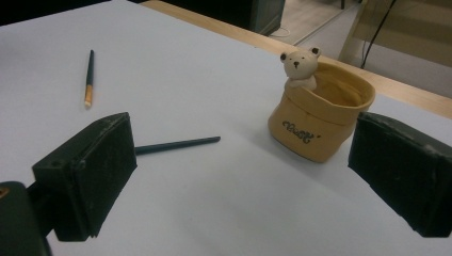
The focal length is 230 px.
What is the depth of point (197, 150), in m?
0.247
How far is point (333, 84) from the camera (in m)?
0.242
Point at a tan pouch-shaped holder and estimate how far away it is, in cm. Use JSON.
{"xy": [315, 114], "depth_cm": 20.6}
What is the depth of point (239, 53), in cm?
40.6
